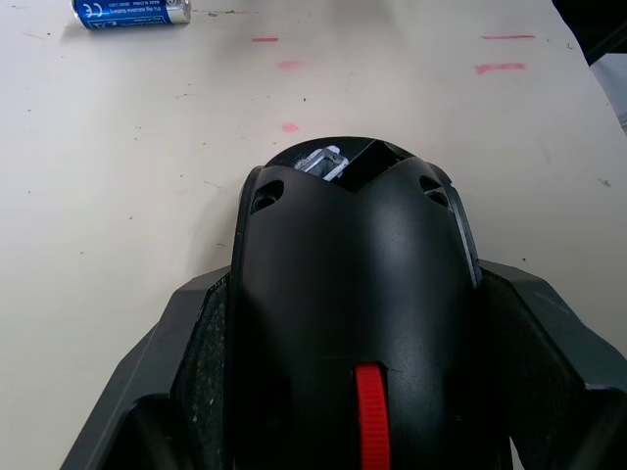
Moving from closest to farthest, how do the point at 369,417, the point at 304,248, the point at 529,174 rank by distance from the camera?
1. the point at 369,417
2. the point at 304,248
3. the point at 529,174

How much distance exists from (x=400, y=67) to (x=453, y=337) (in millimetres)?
118

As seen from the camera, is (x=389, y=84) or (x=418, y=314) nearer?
(x=418, y=314)

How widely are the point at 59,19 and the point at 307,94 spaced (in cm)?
12.1

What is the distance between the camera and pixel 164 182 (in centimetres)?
12.9

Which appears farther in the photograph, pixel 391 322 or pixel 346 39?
pixel 346 39

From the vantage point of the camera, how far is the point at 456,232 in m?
0.093

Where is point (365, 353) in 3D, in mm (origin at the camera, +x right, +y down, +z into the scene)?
(10, 23, 74)

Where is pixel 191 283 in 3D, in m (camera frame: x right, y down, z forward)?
(-0.027, 0.011, 0.085)

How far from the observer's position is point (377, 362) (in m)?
0.073

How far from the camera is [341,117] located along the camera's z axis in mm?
143

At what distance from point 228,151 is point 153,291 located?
0.054 m

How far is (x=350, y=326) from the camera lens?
7.6 centimetres

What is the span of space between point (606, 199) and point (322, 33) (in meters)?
0.126

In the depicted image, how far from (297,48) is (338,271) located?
11.8 cm

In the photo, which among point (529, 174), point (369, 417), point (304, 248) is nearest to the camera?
point (369, 417)

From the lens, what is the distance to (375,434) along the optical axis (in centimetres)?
6.3

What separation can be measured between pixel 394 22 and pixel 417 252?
130 millimetres

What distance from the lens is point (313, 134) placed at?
0.457 ft

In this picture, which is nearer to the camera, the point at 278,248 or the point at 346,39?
the point at 278,248

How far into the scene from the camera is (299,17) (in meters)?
0.172

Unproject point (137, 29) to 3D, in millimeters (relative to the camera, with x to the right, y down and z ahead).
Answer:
(-77, -89, 167)

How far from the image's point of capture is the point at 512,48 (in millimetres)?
160
